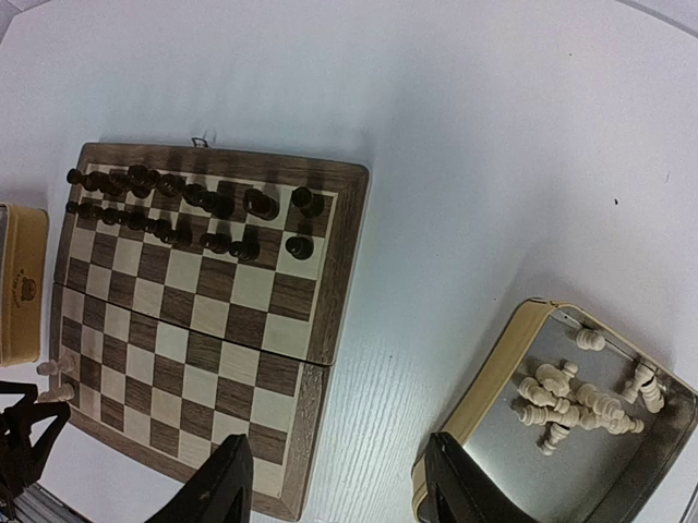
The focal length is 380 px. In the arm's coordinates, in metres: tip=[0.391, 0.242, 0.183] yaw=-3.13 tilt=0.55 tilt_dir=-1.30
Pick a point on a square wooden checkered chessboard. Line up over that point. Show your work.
Square wooden checkered chessboard: at (197, 345)
Where the gripper would land: (377, 348)
Error right in the picture ~ -0.136 m
Error up in the picture ~ 0.003 m
Picture right, in the arm's axes = (cos(yaw), sin(yaw)) = (cos(-3.13), sin(-3.13)) = (-1.000, -0.012)
Picture up, in the arm's axes = (-sin(yaw), cos(yaw)) = (0.012, -1.000)
Move = error right * picture right + error up * picture up = -0.136 * (-1.000, -0.012) + 0.003 * (0.012, -1.000) = (0.136, -0.001) m
Target = tip + move = (0.391, 0.242) + (0.136, -0.001) = (0.527, 0.241) m
Distance to move = sqrt(0.136**2 + (-0.001)**2) = 0.136 m
Lined up before the move (within 0.02 m)? 0.136 >= 0.02, so no
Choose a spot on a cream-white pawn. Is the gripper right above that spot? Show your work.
Cream-white pawn: at (590, 340)
Where the gripper would land: (377, 348)
Error right in the picture ~ 0.160 m
Error up in the picture ~ 0.001 m
Picture right, in the arm's axes = (cos(yaw), sin(yaw)) = (cos(-3.13), sin(-3.13)) = (-1.000, -0.012)
Picture up, in the arm's axes = (-sin(yaw), cos(yaw)) = (0.012, -1.000)
Move = error right * picture right + error up * picture up = 0.160 * (-1.000, -0.012) + 0.001 * (0.012, -1.000) = (-0.160, -0.003) m
Target = tip + move = (0.391, 0.242) + (-0.160, -0.003) = (0.231, 0.239) m
Distance to move = sqrt((-0.160)**2 + (-0.003)**2) = 0.160 m
Lined up (within 0.02 m)? 0.160 >= 0.02, so no
